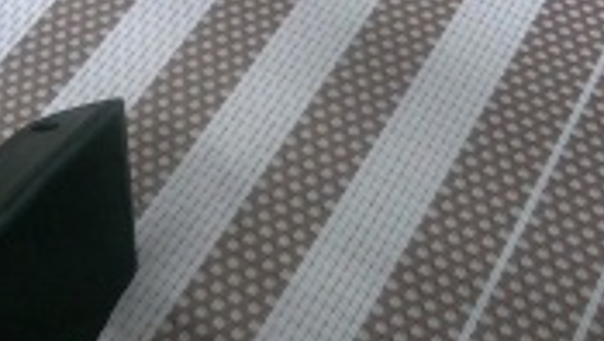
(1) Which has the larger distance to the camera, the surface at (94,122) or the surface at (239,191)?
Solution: The surface at (239,191) is farther.
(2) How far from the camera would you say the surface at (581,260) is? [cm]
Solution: Roughly 10 centimetres.
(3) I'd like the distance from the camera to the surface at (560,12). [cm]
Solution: 11 centimetres or so.
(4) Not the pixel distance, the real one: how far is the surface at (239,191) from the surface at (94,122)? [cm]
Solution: I get 3 centimetres.
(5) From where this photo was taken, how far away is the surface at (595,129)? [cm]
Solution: Looks like 11 centimetres.
